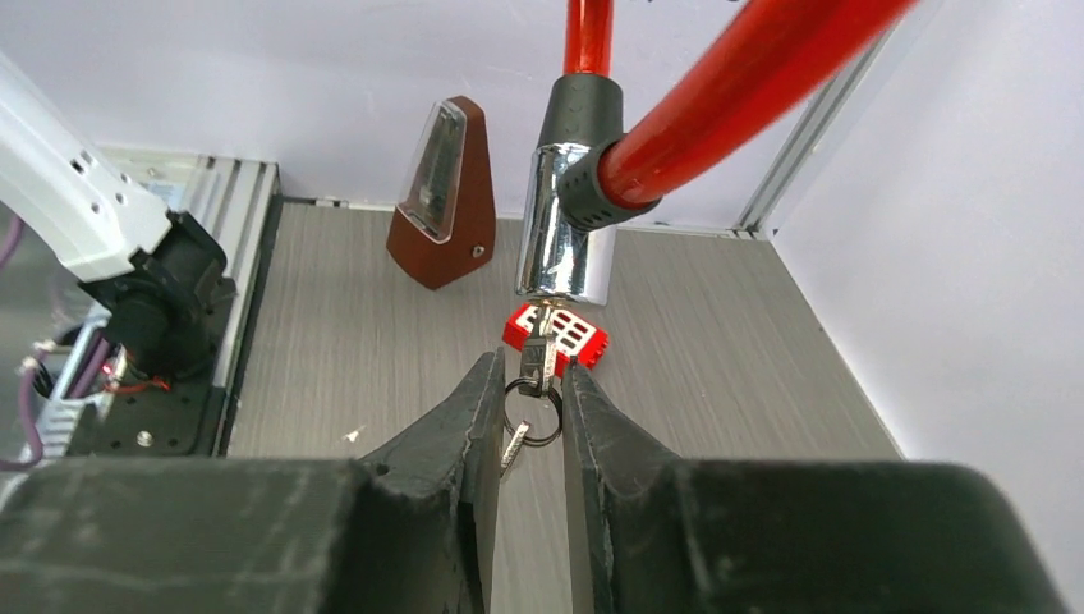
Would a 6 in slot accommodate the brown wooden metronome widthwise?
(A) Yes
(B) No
A
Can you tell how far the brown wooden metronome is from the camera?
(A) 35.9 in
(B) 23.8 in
B
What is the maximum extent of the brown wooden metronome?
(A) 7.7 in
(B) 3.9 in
A
